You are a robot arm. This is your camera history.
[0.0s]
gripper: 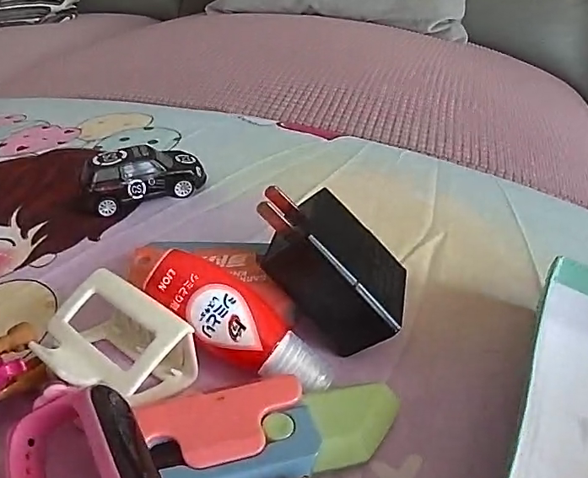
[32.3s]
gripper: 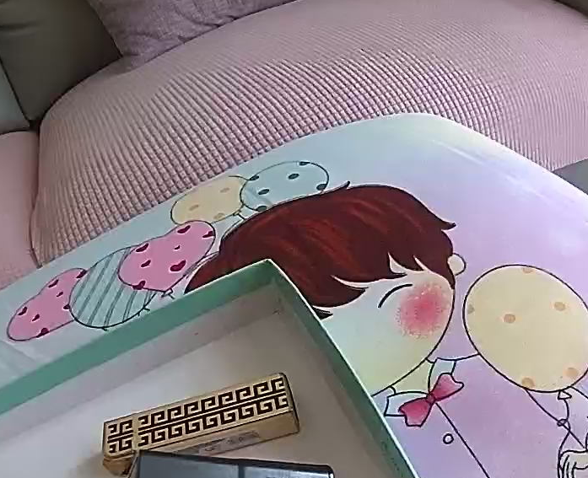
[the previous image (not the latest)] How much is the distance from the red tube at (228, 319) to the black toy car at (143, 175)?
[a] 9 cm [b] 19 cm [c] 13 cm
[c] 13 cm
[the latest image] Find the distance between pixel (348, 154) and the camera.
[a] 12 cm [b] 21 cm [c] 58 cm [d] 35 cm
[d] 35 cm
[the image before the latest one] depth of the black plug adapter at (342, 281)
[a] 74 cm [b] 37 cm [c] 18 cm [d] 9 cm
[c] 18 cm
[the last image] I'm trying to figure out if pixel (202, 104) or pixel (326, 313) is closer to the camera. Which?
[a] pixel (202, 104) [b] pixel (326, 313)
[b] pixel (326, 313)
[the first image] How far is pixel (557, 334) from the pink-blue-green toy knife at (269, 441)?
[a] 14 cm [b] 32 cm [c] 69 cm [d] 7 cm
[a] 14 cm
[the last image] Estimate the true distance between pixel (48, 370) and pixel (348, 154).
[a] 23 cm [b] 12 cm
[a] 23 cm
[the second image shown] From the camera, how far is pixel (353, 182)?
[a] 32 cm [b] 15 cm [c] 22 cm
[a] 32 cm
